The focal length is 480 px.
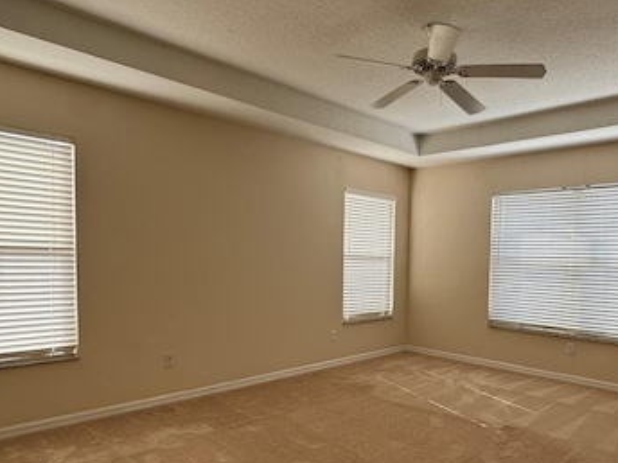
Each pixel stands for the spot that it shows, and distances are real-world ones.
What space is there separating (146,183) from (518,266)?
3.88 m

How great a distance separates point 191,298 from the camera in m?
4.46

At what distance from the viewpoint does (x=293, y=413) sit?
154 inches

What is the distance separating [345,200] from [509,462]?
3.54 meters

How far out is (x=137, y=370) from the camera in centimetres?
413

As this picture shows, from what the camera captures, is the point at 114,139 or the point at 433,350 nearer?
the point at 114,139

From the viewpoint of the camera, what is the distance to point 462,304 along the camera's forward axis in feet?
18.7

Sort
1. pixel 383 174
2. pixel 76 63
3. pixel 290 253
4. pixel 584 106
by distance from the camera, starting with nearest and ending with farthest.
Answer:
pixel 76 63 < pixel 584 106 < pixel 290 253 < pixel 383 174

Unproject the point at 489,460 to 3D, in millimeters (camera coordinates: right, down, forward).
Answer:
(1181, 1499, 2836)

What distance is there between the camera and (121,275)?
13.4ft

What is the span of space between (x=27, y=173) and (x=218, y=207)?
143cm

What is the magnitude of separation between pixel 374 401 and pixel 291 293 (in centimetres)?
152

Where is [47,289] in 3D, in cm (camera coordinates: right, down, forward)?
(-184, 46, 379)

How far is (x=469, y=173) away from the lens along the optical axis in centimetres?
575

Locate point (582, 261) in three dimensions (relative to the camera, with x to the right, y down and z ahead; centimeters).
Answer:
(287, 31, 461)

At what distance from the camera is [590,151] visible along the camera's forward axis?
464 centimetres

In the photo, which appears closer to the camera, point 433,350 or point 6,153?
point 6,153

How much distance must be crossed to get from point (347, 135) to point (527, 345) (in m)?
3.03

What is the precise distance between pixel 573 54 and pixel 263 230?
3.10 metres

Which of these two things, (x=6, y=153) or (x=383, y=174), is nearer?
(x=6, y=153)

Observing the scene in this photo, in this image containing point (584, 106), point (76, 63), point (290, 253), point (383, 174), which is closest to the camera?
point (76, 63)

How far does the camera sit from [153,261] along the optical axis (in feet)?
14.0

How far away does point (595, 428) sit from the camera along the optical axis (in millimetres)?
3290
